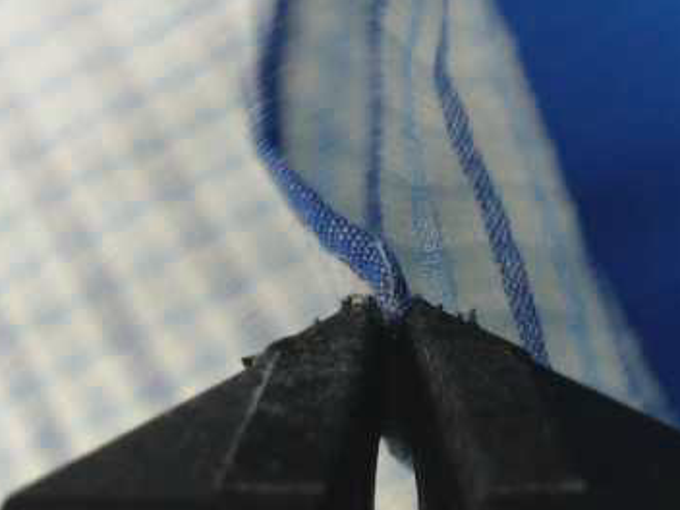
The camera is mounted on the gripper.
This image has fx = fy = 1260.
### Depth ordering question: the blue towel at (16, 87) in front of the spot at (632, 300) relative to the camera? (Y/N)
N

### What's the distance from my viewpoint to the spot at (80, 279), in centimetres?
approximately 27.8 cm

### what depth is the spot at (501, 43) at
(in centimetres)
approximately 26.6 cm

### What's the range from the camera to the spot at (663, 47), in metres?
approximately 0.259 m

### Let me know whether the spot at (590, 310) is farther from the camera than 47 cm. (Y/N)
N

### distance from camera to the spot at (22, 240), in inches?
approximately 11.2 in

